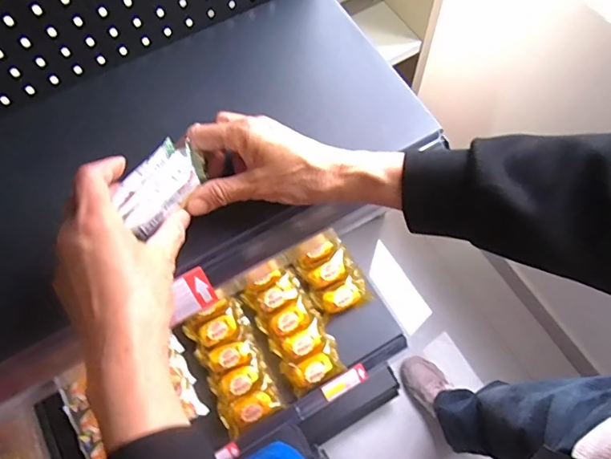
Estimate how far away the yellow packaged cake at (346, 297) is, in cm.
96.7
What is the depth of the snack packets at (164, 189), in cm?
36.5
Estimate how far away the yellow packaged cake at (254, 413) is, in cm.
88.0
